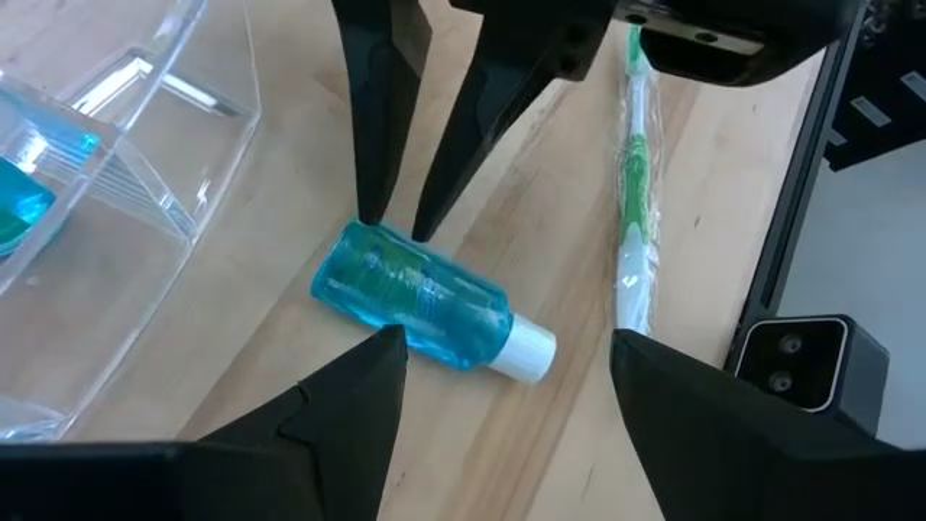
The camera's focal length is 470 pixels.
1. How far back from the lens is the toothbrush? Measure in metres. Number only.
0.211
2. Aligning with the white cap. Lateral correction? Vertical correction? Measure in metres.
right: 0.010; down: 0.037
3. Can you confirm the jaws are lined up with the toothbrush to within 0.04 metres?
no
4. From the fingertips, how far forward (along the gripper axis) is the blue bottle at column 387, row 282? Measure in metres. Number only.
0.055
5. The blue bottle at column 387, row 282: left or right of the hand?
left
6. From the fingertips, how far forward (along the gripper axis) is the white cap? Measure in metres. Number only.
0.054
